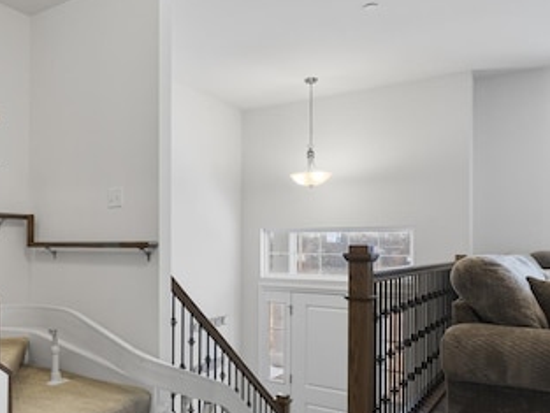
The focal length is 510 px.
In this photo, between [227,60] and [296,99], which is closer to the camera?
[227,60]

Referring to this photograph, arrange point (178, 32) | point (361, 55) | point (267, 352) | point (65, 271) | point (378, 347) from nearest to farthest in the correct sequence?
point (378, 347)
point (65, 271)
point (178, 32)
point (361, 55)
point (267, 352)

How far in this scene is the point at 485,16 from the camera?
155 inches

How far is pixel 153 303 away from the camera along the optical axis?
108 inches

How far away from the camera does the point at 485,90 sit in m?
5.27

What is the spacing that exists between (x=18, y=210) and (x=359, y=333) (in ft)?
7.53

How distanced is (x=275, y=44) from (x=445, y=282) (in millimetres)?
2165

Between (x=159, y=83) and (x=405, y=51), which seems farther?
(x=405, y=51)

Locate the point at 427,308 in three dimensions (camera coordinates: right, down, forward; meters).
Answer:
(0.94, 0.67, 3.48)

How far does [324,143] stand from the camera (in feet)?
18.2

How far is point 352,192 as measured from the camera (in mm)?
5377

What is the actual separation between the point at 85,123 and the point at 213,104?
2.53 m

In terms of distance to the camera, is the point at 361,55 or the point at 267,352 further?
the point at 267,352

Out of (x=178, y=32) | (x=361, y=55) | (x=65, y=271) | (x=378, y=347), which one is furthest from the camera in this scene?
(x=361, y=55)

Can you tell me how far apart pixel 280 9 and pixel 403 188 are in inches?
89.1

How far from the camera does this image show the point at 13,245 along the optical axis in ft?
10.2

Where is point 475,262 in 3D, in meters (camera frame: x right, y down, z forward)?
(0.86, 0.27, 2.52)

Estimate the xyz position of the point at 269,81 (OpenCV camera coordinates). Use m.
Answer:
(-0.10, -1.15, 5.04)

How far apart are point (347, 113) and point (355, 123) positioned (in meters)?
0.15

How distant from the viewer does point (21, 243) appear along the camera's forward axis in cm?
317

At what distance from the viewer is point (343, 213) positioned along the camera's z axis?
5.40 m

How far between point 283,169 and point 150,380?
3.41 meters

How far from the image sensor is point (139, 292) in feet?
9.17
